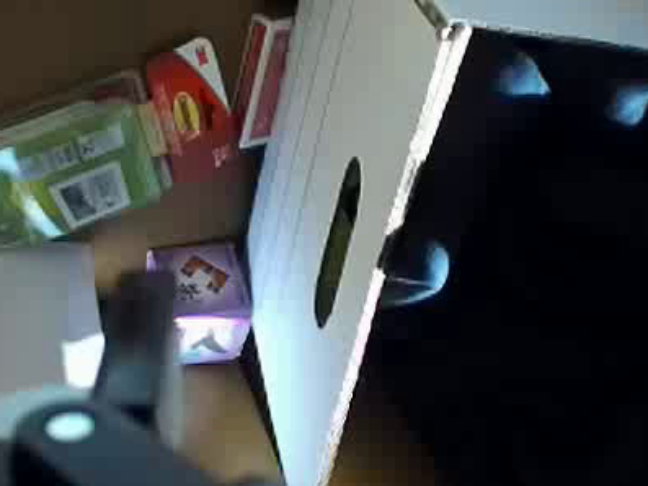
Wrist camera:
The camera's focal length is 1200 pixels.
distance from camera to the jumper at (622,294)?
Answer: 25.2 inches.
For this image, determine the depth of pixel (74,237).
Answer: It's roughly 31.3 inches from the lens.
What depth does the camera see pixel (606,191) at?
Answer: Somewhere near 24.0 inches.
